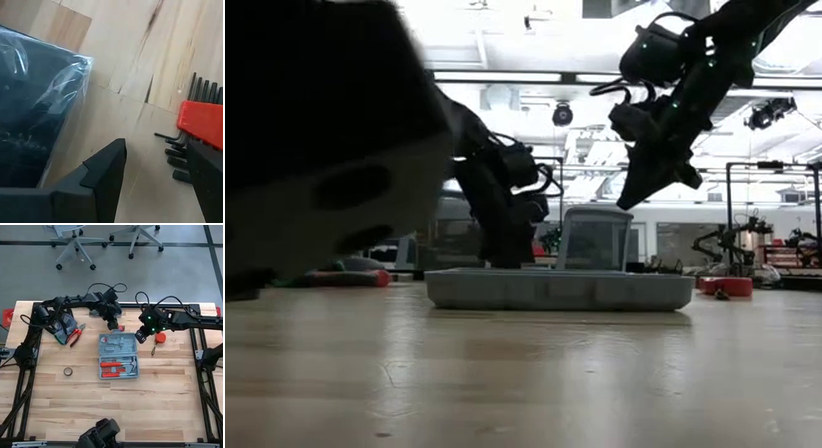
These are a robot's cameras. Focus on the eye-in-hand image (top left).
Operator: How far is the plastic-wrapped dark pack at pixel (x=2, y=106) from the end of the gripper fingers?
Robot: 7.6 cm.
